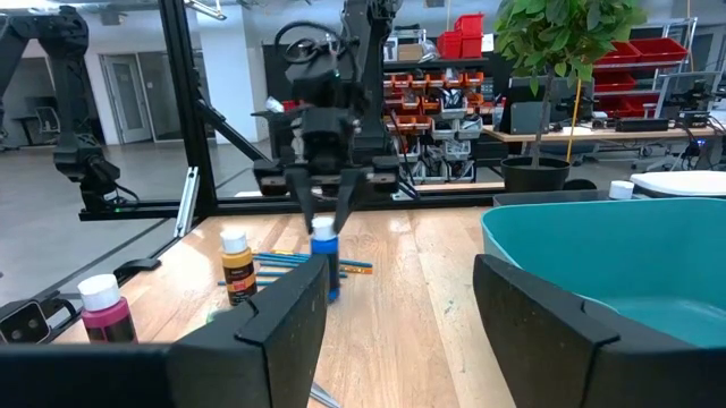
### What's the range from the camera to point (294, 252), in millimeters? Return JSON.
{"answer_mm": 578}

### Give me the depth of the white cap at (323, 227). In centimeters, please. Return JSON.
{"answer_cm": 40.5}

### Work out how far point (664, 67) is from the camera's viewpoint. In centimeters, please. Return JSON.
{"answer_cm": 360.2}

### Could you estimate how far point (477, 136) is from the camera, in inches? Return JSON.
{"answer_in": 89.0}

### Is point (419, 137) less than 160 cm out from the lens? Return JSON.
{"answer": false}

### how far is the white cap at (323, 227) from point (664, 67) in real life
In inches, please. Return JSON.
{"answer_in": 181.4}

